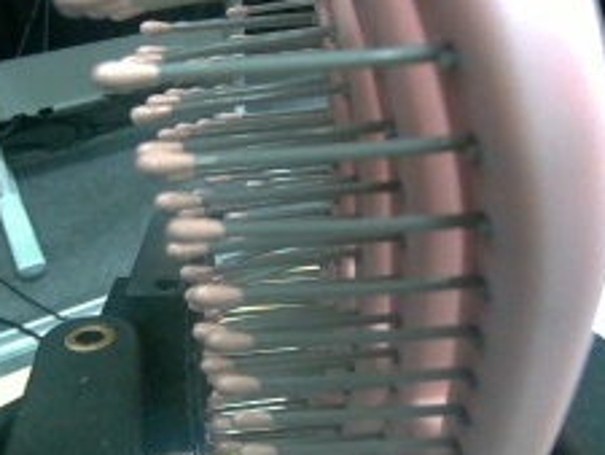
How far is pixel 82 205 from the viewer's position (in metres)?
1.602

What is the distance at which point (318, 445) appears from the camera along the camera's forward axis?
0.070 meters

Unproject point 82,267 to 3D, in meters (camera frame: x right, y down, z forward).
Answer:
(-0.547, 0.100, 1.396)

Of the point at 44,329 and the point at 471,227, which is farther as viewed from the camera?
the point at 44,329

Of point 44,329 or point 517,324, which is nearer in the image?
point 517,324

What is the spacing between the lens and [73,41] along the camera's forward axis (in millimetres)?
1601

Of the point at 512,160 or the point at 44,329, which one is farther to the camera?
the point at 44,329

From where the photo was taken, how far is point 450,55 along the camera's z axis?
0.048 metres

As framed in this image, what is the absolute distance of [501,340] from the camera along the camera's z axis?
0.056m

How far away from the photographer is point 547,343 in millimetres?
55

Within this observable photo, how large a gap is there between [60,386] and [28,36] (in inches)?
72.14

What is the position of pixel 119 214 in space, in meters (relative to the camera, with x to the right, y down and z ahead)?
(-0.510, -0.038, 1.583)

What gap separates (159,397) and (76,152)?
1901 millimetres

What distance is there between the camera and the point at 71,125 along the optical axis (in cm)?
196.1

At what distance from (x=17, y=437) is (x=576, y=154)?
57mm

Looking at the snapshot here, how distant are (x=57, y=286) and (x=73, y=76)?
0.603m

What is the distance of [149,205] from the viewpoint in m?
1.626

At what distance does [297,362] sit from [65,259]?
1.473 m

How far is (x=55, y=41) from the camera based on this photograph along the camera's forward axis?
1622mm

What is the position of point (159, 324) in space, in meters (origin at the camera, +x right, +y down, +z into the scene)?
(-0.021, 0.014, 0.083)
